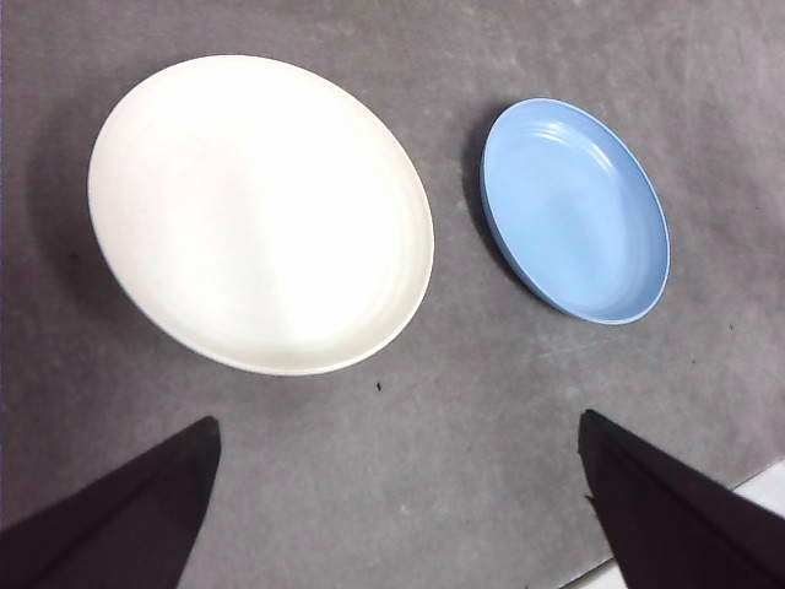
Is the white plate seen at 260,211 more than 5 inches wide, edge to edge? Yes
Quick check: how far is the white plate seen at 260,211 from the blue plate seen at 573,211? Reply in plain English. The vector from the white plate seen at 260,211 to the blue plate seen at 573,211 has a length of 10.8 inches.
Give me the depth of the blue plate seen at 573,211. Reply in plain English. The estimated depth of the blue plate seen at 573,211 from the camera is 19.0 inches.
